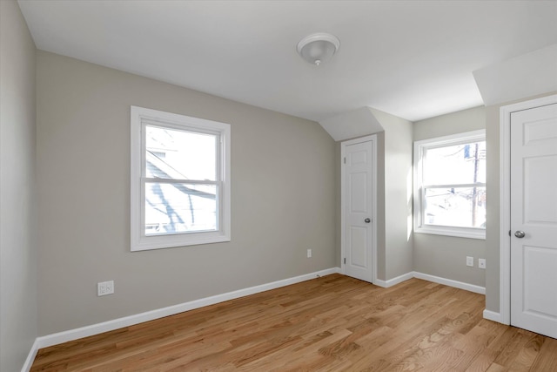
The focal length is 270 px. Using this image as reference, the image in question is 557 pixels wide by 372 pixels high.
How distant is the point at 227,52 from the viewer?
228 centimetres

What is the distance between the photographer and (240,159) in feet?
11.3

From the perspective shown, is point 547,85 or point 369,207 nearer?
point 547,85

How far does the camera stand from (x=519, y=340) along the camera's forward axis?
2.35 metres

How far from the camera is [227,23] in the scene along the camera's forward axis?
75.0 inches

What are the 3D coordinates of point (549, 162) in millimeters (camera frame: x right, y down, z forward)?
(2438, -211, 2396)

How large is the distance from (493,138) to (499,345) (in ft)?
6.29

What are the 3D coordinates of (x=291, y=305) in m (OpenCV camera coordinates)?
(0.15, 1.40, 3.12)

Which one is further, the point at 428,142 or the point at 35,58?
the point at 428,142

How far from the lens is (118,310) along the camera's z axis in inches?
101

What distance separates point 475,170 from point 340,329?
2.83 m

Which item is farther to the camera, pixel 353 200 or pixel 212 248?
pixel 353 200

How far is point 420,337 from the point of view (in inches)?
95.3

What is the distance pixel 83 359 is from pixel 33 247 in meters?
0.96

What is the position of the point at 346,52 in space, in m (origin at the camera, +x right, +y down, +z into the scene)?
(0.58, -1.13, 2.26)

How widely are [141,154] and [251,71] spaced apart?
1407 mm

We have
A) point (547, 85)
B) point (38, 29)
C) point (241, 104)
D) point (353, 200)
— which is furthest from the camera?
point (353, 200)

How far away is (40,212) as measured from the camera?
222cm

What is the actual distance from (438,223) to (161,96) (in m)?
4.12

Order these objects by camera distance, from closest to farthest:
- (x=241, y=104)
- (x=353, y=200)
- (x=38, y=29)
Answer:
1. (x=38, y=29)
2. (x=241, y=104)
3. (x=353, y=200)

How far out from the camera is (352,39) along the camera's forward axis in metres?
2.07

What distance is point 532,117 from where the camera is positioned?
249 centimetres

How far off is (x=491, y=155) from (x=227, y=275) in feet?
10.4
